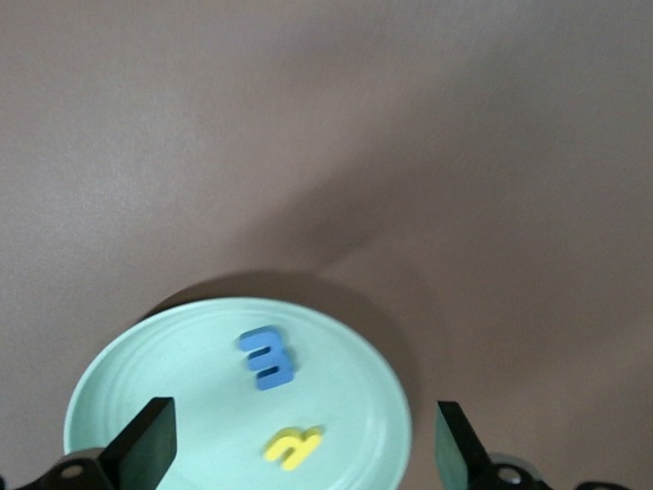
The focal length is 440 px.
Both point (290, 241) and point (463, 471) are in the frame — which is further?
point (290, 241)

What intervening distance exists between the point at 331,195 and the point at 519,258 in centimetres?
12.2

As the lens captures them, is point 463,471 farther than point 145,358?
No

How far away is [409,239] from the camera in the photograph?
25.5 centimetres

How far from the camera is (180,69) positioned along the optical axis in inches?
8.67

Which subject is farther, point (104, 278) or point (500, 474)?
point (104, 278)

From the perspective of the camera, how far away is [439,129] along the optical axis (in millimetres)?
238

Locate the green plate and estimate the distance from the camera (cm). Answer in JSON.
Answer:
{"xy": [161, 371], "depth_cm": 26.2}

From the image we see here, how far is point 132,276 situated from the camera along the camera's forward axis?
0.814 feet

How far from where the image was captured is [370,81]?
0.750 ft

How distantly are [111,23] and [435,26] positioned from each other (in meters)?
0.158

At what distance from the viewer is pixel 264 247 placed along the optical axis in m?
0.250

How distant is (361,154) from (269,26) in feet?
0.255

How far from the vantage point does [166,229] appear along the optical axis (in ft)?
0.795

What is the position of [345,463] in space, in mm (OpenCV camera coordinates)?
(13, 146, 289)

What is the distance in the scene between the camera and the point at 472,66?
23.0 centimetres

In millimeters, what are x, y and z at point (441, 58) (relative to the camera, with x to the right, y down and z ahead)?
(60, -97, 228)

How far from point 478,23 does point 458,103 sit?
0.131 feet
